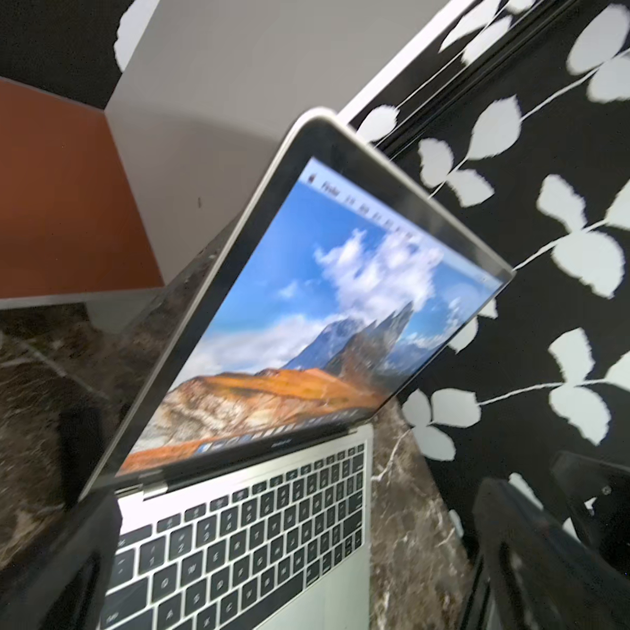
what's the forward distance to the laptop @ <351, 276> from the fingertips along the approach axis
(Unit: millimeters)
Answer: 94 mm
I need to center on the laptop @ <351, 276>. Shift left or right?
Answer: right
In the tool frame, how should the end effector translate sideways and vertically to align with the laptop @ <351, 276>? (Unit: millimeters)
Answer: 30 mm right; 23 mm up
